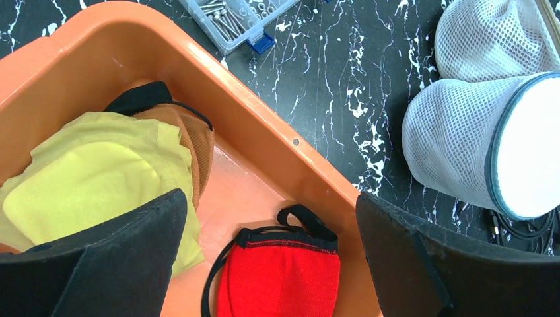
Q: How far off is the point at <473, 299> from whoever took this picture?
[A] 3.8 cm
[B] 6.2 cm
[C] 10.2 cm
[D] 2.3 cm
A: [B] 6.2 cm
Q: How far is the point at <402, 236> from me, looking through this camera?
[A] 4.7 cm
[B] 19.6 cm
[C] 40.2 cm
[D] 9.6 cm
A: [D] 9.6 cm
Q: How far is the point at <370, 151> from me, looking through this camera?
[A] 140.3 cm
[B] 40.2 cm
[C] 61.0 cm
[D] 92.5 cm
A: [B] 40.2 cm
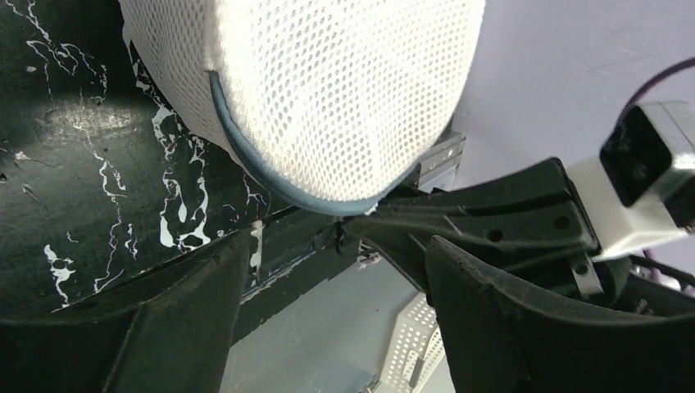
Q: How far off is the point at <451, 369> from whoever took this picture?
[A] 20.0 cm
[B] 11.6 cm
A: [B] 11.6 cm
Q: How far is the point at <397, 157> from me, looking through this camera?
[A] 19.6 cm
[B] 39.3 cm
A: [A] 19.6 cm
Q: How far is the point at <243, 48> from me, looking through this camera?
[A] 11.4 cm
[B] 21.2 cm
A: [A] 11.4 cm
